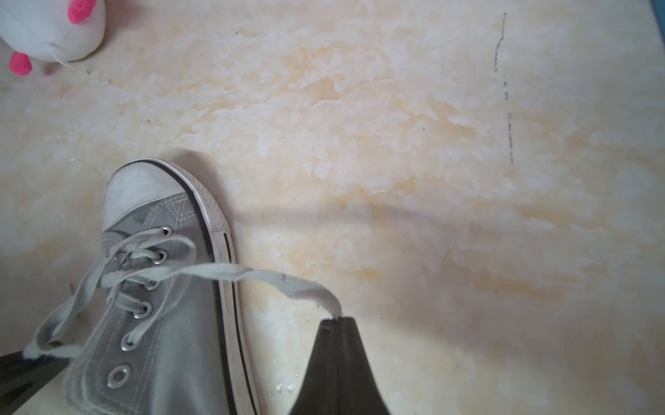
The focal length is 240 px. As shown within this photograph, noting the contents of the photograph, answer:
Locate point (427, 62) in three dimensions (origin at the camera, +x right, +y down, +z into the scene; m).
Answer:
(0.090, -0.128, 0.220)

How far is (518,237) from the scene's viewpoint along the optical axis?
16.6 cm

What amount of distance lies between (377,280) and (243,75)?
24.3cm

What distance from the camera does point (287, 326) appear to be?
0.584ft

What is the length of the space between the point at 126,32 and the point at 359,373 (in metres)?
0.467

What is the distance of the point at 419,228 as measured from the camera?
180 millimetres

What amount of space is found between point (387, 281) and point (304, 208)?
0.284 feet

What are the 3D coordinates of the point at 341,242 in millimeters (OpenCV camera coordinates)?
(7, 26, 188)

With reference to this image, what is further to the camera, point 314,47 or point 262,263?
point 314,47

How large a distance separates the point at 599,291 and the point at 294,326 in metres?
0.203

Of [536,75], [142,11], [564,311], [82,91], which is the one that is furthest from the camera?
[142,11]

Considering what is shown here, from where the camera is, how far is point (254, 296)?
0.189 meters

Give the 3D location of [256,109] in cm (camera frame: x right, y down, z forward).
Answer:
(-7.8, -9.4, 24.1)

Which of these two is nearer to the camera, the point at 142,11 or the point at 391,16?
the point at 391,16

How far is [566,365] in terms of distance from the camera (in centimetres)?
14.2

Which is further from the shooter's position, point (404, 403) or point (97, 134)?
point (97, 134)

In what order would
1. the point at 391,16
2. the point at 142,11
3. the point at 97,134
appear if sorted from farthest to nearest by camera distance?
the point at 142,11
the point at 97,134
the point at 391,16

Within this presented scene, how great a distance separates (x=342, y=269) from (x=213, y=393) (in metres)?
0.106

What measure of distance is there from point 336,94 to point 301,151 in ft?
0.211

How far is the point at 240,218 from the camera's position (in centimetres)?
21.0

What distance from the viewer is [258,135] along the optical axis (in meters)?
0.232

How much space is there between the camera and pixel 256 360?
0.176m

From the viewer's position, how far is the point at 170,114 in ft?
0.859
